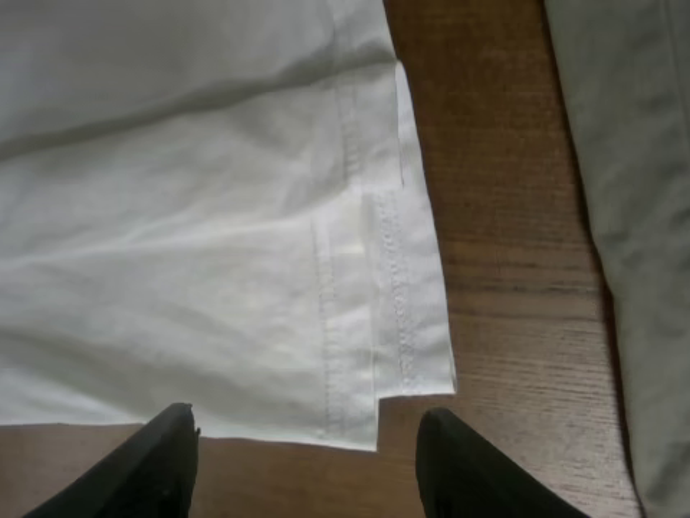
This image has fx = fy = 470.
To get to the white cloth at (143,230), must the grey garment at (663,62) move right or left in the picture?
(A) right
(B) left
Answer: B
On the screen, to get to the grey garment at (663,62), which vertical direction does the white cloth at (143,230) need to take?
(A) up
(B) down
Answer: A
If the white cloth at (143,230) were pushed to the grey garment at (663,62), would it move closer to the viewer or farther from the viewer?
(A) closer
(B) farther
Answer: A
